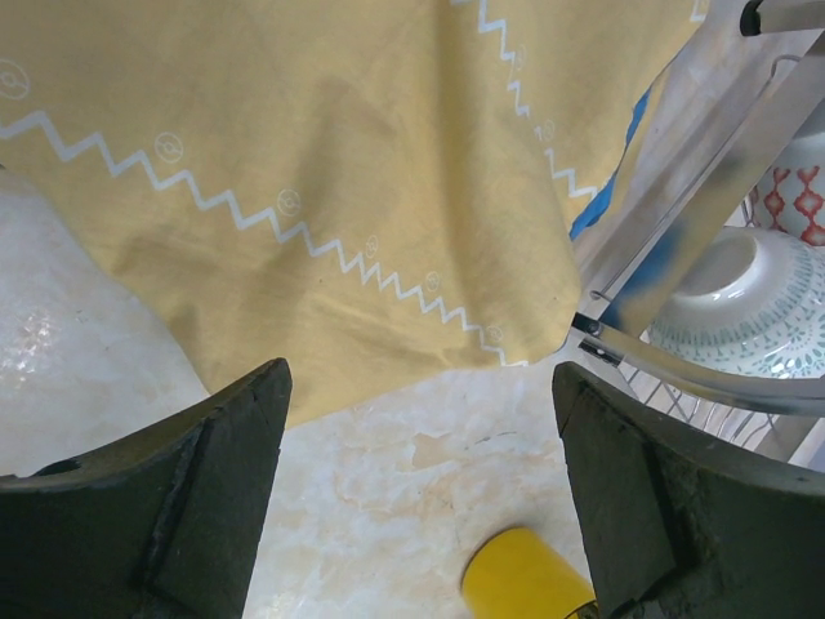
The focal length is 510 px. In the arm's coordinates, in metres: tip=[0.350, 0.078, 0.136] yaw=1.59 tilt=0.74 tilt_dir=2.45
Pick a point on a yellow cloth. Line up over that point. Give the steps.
Yellow cloth: at (339, 187)
Going straight down, the gripper lands at: (318, 296)
Gap right in the picture ≈ 0.016 m
Gap up in the picture ≈ 0.046 m
Picture right, in the arm's axes = (cos(yaw), sin(yaw)) = (cos(1.59), sin(1.59)) = (-0.019, 1.000)
Picture up, in the arm's axes = (-sin(yaw), cos(yaw)) = (-1.000, -0.019)
Move = gap right · picture right + gap up · picture up = 0.016 · (-0.019, 1.000) + 0.046 · (-1.000, -0.019) = (-0.046, 0.015) m
Goal = tip + move = (0.350, 0.078) + (-0.046, 0.015) = (0.304, 0.093) m
Distance to move = √((-0.046)² + 0.015²) = 0.048 m
Lined up before moving (within 0.02 m)? 0.048 ≥ 0.02, so no
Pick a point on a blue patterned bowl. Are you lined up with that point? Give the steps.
Blue patterned bowl: at (745, 312)
Going straight down, the gripper lands at: (318, 296)
Gap right in the picture ≈ 0.205 m
Gap up in the picture ≈ -0.022 m
Picture right, in the arm's axes = (cos(yaw), sin(yaw)) = (cos(1.59), sin(1.59)) = (-0.019, 1.000)
Picture up, in the arm's axes = (-sin(yaw), cos(yaw)) = (-1.000, -0.019)
Move = gap right · picture right + gap up · picture up = 0.205 · (-0.019, 1.000) + (-0.022) · (-1.000, -0.019) = (0.018, 0.205) m
Goal = tip + move = (0.350, 0.078) + (0.018, 0.205) = (0.368, 0.283) m
Distance to move = √(0.018² + 0.205²) = 0.206 m
Lined up (within 0.02 m)? 0.206 ≥ 0.02, so no
